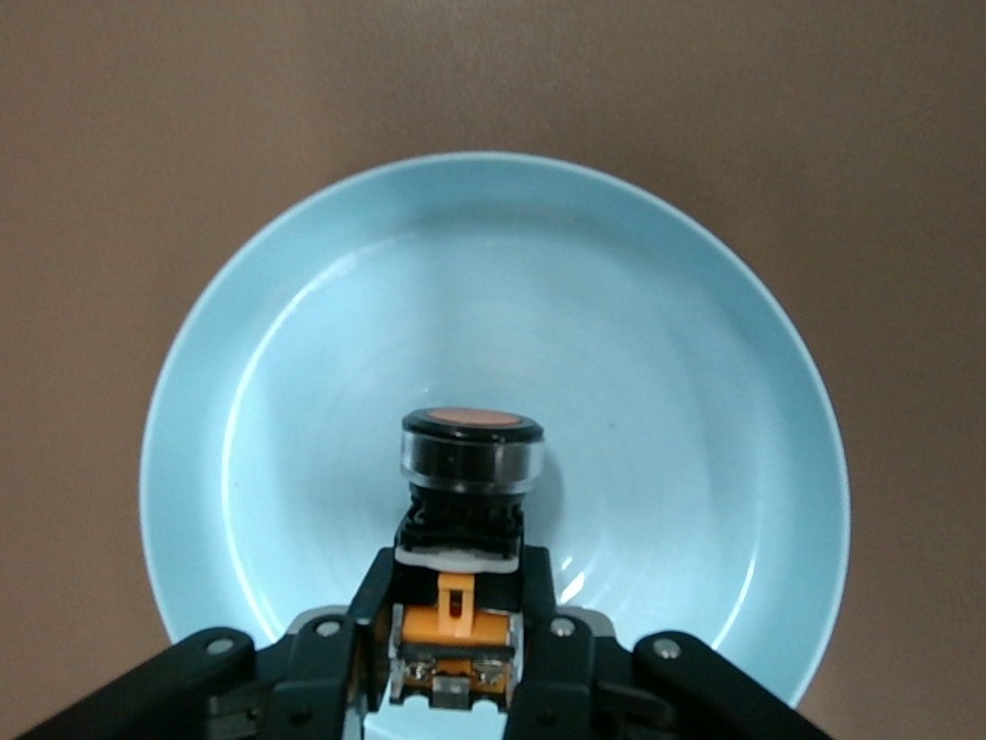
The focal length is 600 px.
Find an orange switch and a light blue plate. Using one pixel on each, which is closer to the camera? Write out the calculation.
Orange switch: at (470, 464), depth ≈ 12.8 cm
Light blue plate: at (461, 262), depth ≈ 16.6 cm
Comparison: 12.8 < 16.6
Closer: orange switch
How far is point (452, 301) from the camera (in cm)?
16.8
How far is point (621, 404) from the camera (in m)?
0.164
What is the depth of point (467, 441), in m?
0.128
